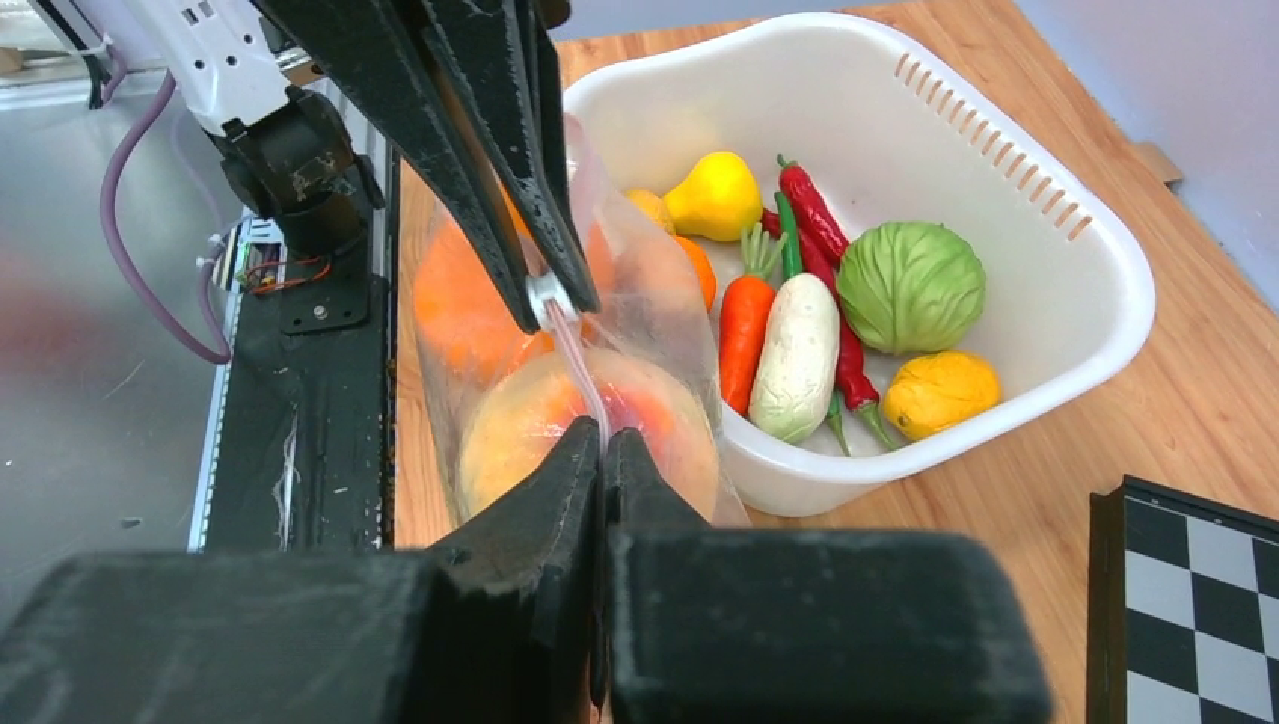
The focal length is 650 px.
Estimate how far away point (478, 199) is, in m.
0.144
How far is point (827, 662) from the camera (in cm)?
3.0
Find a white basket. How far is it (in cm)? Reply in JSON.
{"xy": [815, 86], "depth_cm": 51.9}
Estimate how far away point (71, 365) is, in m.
0.507
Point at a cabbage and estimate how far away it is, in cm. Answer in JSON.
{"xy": [913, 275], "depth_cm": 42.9}
